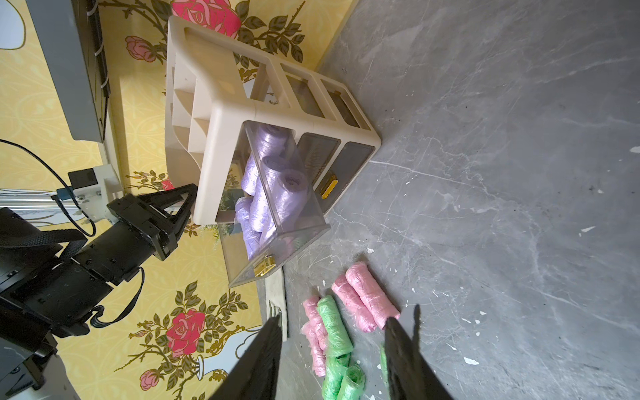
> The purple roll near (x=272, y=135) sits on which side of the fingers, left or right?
left
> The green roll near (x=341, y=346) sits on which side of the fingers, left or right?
right
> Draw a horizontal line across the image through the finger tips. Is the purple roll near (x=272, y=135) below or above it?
above
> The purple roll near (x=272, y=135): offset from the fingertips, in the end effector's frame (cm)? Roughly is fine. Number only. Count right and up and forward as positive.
[-7, 4, 20]
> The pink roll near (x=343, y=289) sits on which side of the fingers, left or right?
right
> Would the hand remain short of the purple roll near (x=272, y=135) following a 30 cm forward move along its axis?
no
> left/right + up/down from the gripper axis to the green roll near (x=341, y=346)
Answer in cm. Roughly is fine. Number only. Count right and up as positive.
[2, -33]
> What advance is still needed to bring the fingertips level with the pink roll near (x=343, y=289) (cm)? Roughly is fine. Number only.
24
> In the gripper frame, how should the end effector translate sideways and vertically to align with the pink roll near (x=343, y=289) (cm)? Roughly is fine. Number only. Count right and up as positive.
[3, -23]
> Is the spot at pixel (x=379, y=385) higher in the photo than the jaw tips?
no
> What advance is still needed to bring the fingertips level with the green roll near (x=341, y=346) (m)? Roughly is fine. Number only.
0.20
